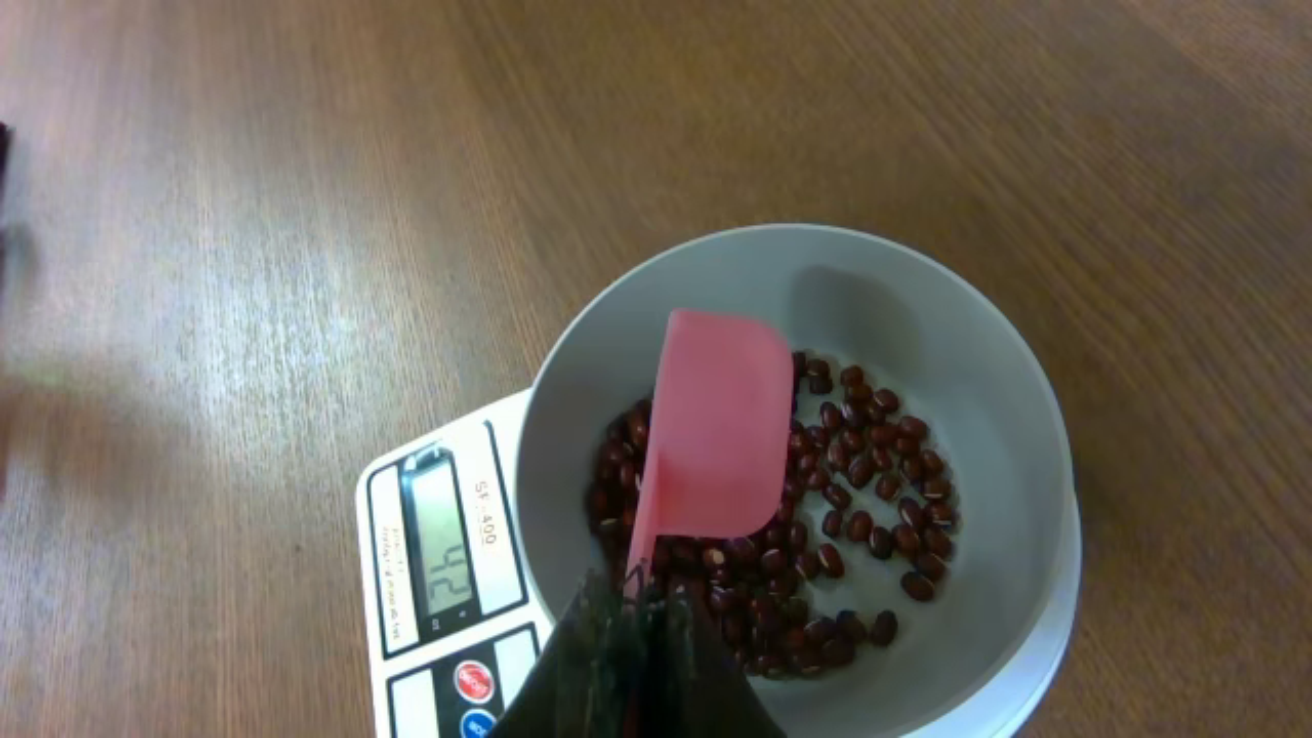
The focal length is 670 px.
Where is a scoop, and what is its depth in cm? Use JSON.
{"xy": [722, 402], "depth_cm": 11.4}
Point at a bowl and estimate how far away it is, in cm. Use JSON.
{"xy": [868, 306], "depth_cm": 17.9}
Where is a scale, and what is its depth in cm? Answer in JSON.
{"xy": [458, 618], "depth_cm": 21.4}
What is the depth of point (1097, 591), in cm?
19.4
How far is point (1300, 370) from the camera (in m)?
0.207
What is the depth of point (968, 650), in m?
0.136
